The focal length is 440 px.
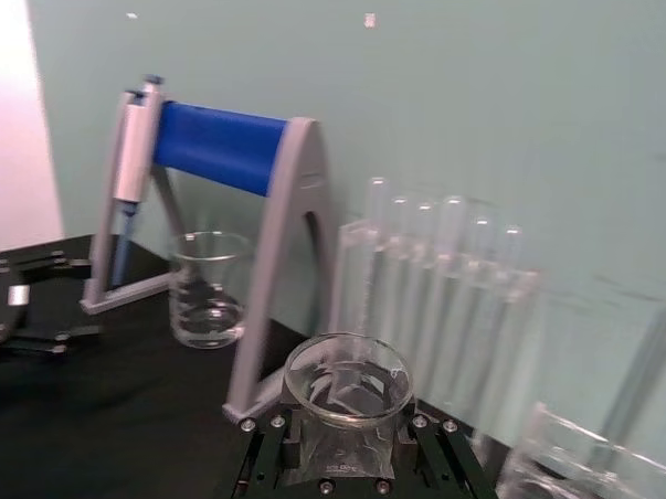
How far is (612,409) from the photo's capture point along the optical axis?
1.130ft

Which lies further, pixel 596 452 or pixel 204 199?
pixel 204 199

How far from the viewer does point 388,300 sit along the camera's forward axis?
442mm

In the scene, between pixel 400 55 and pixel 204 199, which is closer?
pixel 400 55

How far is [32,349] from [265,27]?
0.39 meters

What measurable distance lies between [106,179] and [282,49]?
10.22 inches

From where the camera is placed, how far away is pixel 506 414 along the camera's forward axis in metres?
0.40

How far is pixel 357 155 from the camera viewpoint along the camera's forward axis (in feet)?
1.45

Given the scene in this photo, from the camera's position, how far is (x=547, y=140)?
32.7 centimetres

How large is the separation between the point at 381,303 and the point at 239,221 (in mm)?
247

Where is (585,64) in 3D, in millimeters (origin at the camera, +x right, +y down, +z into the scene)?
(174, -128, 300)

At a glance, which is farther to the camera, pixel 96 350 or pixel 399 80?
pixel 96 350

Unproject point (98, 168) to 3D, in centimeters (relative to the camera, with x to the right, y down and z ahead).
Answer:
(-44.8, -15.6, 82.0)

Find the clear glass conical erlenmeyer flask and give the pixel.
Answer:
(345, 434)

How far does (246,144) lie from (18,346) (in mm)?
241

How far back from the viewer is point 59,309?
549mm

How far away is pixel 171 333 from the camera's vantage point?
524 mm

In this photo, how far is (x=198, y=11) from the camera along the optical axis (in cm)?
53.9
